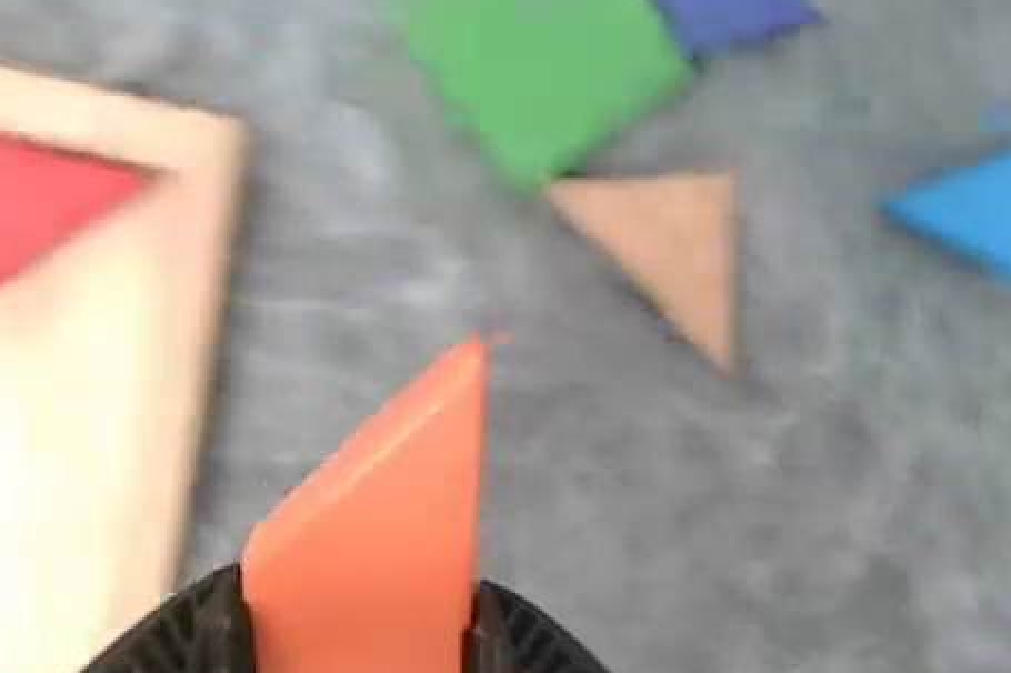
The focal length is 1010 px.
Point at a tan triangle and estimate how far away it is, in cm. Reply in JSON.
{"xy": [661, 247], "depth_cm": 18.4}
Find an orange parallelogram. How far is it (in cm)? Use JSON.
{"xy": [361, 560], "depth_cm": 12.1}
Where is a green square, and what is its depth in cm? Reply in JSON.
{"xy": [541, 29], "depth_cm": 16.7}
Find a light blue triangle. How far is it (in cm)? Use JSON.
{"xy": [1007, 196], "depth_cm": 18.9}
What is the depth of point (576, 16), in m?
0.167
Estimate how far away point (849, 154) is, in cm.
19.2
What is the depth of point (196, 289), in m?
0.174
